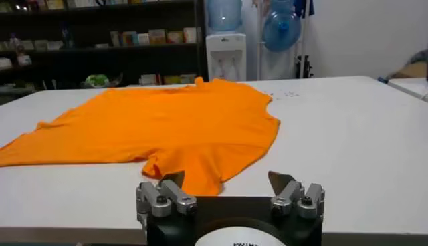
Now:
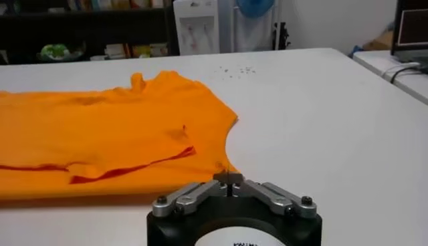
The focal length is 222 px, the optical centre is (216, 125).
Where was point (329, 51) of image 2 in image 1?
[363, 79]
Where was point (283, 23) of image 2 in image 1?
[307, 56]
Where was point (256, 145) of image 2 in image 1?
[318, 151]
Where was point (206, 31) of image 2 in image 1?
[235, 63]
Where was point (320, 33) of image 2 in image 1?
[342, 66]
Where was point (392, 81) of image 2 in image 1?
out of view
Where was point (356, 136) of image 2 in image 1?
[410, 146]
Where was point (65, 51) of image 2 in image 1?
[106, 80]
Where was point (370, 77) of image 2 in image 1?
[409, 99]
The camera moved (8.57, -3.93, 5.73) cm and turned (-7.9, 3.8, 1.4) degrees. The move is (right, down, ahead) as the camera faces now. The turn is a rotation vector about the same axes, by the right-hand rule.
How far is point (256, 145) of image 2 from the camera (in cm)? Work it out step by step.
Same point in image 1: (318, 151)
Lens distortion: small
With the camera's turn undone = (318, 151) rotated by (7.9, -3.8, -1.4) degrees = (300, 118)
Parallax in x = 300 - 256 = 44 px
Pixels from centre = 300 - 216 = 84 px
Depth = (focal length · move right - pixels from centre · move ahead) / parallax = (222 · 8.57 - 84 · 5.73) / 44 = (1902.54 - 481.32) / 44 = 1421.22 / 44 = 32.3 cm
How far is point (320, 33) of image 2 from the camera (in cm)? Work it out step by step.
Same point in image 1: (342, 66)
Lens distortion: small
With the camera's turn undone = (342, 66) rotated by (7.9, -3.8, -1.4) degrees = (327, 32)
Parallax in x = 327 - 320 = 7 px, too small to triangulate
Depth ≈ 184.3 cm
